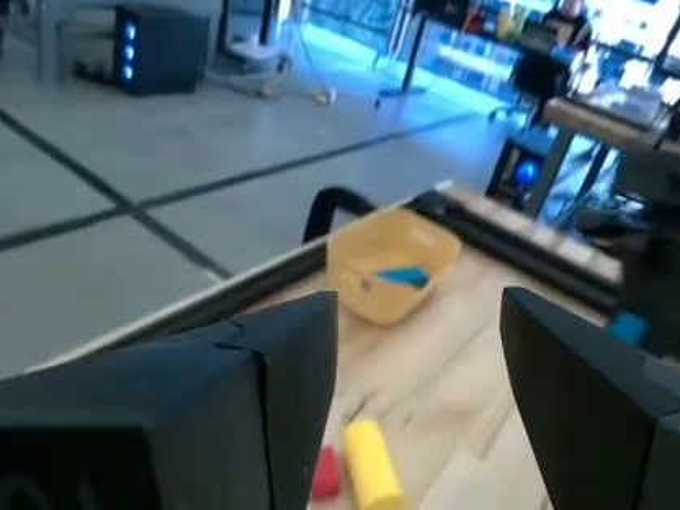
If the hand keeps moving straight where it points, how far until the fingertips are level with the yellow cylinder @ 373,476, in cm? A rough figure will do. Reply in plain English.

Looks like 17 cm.

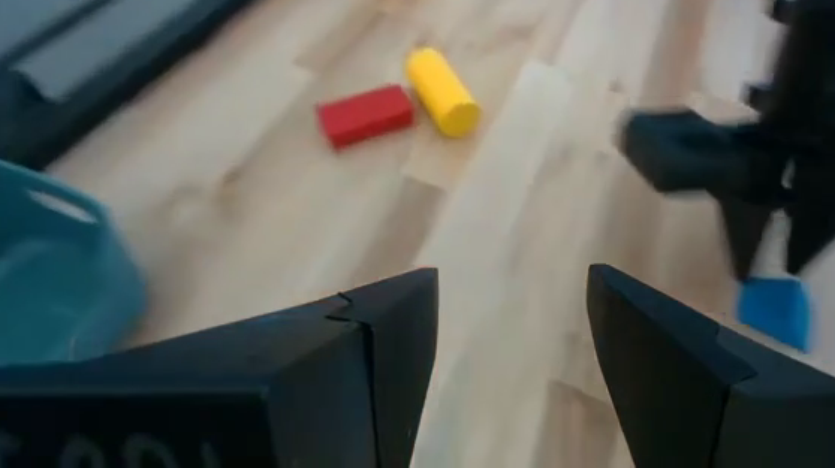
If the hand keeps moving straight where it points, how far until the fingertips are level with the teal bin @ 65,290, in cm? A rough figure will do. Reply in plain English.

Looks like 12 cm.

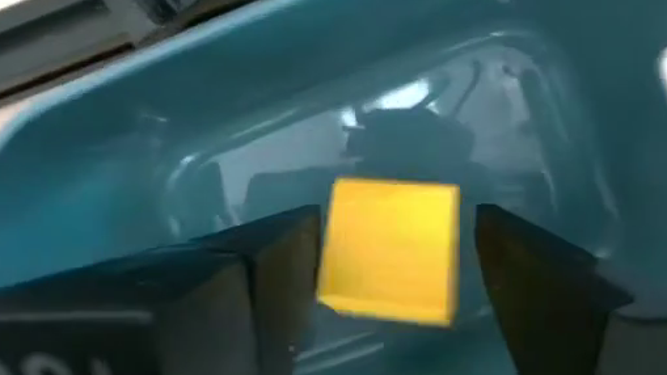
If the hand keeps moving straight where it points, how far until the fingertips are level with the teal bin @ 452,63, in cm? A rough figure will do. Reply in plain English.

Looks like 4 cm.

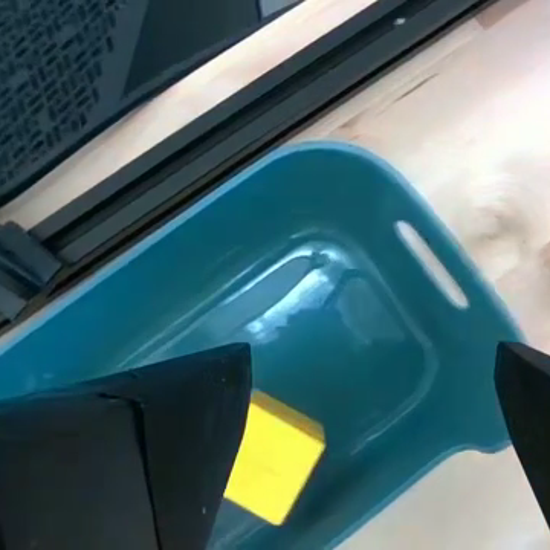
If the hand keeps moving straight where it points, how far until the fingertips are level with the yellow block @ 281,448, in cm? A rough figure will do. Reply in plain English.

Looks like 3 cm.

